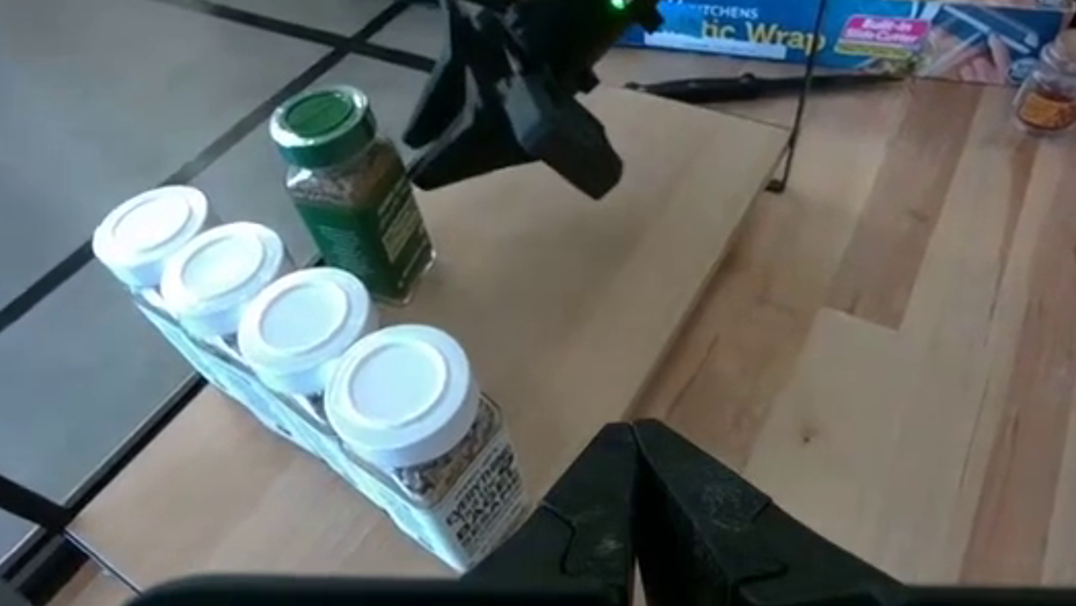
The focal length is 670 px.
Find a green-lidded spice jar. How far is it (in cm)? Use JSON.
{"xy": [346, 179], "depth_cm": 29.5}
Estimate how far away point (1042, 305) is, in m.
0.373
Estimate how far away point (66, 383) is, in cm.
143.8
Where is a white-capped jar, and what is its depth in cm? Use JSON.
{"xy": [409, 411], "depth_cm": 19.2}
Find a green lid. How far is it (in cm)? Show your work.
Location: (323, 122)
Edge pixels: (275, 139), (372, 115)
Span in pixels = sqrt((372 - 275)**2 + (139 - 115)**2) = 100 px
Physical span ~ 4.2 cm
Distance from the camera = focal length * physical span / span in pixels = 670 * 4.2 / 100 = 28.1 cm
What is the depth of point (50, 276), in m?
1.661
